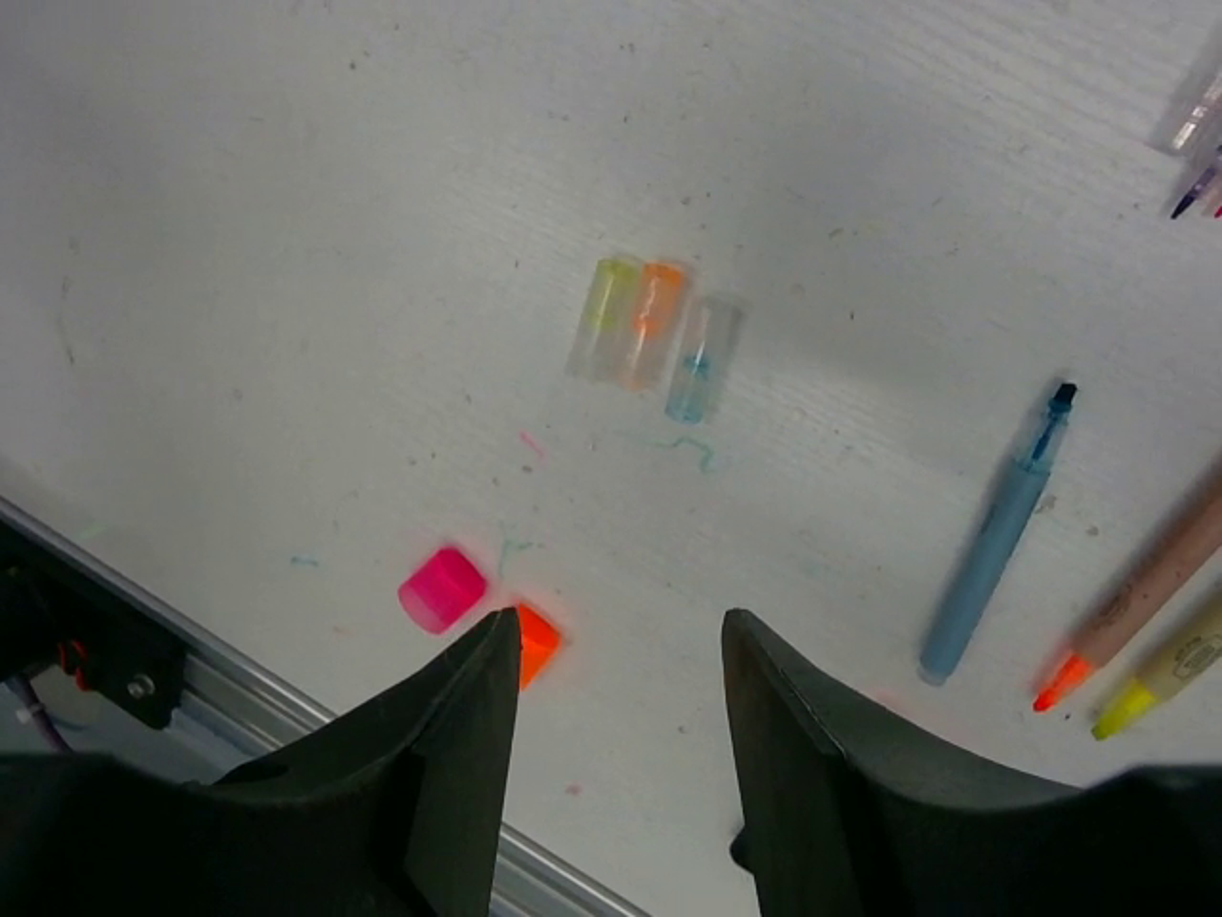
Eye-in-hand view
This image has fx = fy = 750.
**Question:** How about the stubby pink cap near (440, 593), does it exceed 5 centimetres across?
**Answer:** no

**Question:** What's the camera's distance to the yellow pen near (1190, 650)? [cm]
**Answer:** It's roughly 21.5 centimetres from the lens.

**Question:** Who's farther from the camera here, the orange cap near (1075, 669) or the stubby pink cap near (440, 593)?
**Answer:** That's the stubby pink cap.

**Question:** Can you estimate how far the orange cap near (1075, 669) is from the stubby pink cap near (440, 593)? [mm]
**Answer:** Estimated: 225 millimetres.

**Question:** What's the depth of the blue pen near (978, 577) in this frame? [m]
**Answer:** Its depth is about 0.226 metres.

